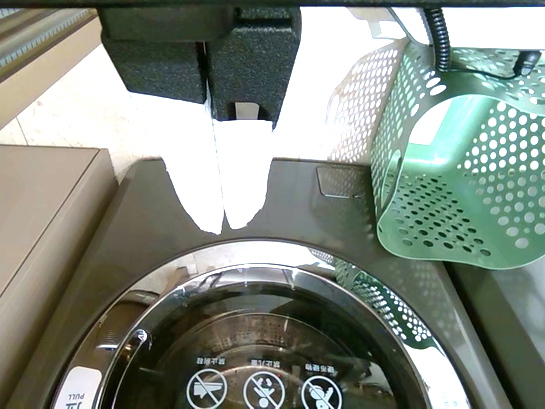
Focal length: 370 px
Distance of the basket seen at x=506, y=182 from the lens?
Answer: 29.4 inches.
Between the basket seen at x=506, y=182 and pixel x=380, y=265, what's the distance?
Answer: 12.8 inches.
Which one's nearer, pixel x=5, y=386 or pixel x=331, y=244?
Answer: Pixel x=5, y=386.
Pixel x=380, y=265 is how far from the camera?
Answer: 25.6 inches.
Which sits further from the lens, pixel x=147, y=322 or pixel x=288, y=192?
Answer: Pixel x=288, y=192.
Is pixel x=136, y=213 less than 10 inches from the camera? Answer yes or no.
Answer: No.
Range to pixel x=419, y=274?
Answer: 25.6 inches.
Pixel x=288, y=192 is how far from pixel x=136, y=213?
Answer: 12.4 inches.
